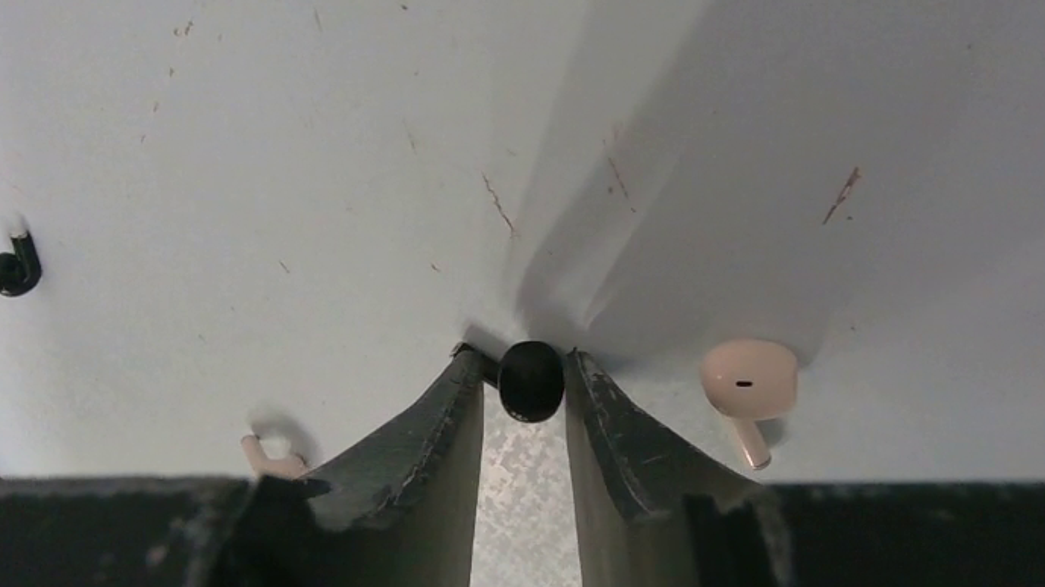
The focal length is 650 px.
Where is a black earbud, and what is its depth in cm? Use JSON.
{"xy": [530, 379], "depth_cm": 15.0}
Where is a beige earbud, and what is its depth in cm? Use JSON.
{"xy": [748, 379], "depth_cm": 12.4}
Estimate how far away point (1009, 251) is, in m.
0.099
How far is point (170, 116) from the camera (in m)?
0.181
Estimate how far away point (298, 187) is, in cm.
17.0
